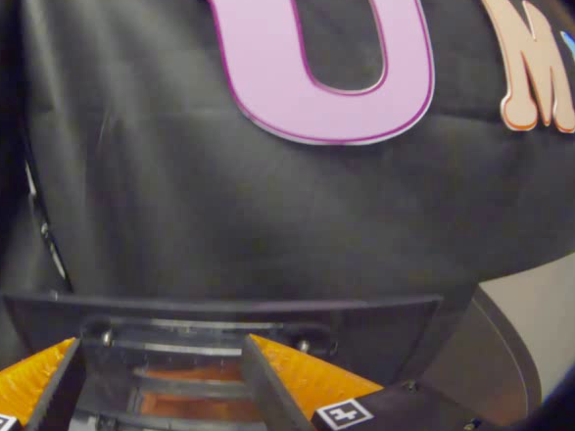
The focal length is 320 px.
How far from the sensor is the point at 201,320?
19.2cm

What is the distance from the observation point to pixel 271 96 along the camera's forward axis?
1.178 feet

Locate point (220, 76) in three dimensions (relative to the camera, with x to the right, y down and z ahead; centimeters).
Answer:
(-6.8, -19.1, 34.8)

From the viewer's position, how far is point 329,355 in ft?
0.705

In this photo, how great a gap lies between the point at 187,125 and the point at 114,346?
299mm

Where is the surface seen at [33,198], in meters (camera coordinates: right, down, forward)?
(-0.328, -0.027, 0.325)

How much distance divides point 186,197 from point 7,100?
0.900ft

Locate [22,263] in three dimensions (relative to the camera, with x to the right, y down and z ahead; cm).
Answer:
(-33.5, 7.6, 30.6)

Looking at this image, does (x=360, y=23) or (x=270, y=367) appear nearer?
(x=270, y=367)

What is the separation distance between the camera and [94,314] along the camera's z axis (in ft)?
0.600

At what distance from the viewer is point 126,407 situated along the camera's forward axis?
23.4cm

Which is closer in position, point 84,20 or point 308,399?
point 308,399

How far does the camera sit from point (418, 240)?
17.29 inches

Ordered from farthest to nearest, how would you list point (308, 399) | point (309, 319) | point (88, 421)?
point (88, 421) > point (309, 319) > point (308, 399)

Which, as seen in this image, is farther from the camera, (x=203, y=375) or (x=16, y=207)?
(x=16, y=207)

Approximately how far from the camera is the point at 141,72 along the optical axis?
329mm

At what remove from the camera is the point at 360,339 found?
212 mm

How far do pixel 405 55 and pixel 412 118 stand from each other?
0.089 m

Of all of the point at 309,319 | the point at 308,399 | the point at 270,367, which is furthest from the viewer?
the point at 309,319

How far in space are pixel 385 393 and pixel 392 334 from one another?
0.141 m

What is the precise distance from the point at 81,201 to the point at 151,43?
251 mm

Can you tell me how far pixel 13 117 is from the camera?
0.866 feet

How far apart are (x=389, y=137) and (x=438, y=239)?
7.20 inches
